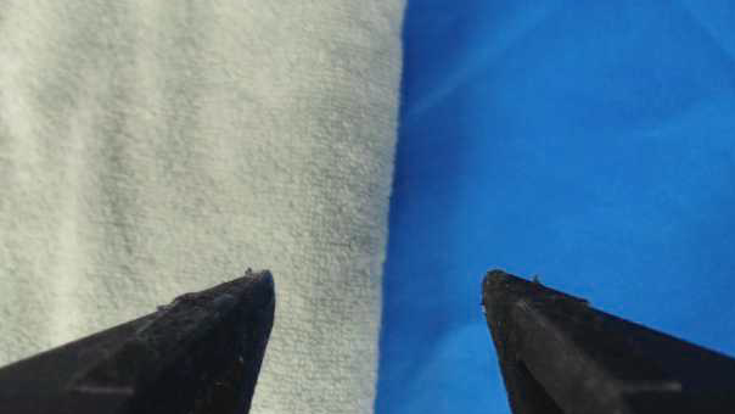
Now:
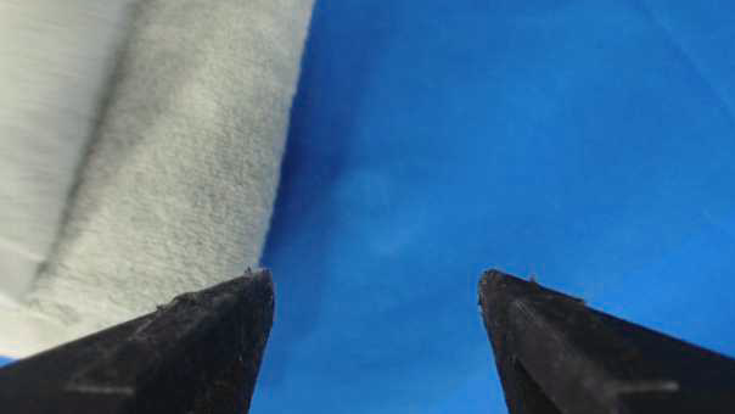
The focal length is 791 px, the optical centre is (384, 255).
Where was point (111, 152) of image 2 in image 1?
hidden
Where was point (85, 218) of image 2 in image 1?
out of view
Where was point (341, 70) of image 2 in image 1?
[429, 215]
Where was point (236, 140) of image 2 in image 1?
[329, 333]
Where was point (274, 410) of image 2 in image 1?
out of view
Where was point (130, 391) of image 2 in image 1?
on the gripper
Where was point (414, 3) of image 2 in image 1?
[502, 129]
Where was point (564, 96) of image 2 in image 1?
[687, 219]
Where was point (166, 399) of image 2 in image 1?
on the gripper
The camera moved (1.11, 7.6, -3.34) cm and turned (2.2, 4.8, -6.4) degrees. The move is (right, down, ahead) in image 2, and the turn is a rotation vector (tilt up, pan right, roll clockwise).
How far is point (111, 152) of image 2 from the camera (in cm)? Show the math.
In image 1: hidden, so can't triangulate
Estimated depth ~ 29.1 cm
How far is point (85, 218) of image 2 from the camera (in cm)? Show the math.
In image 1: out of view, so can't triangulate
Estimated depth ~ 28.3 cm
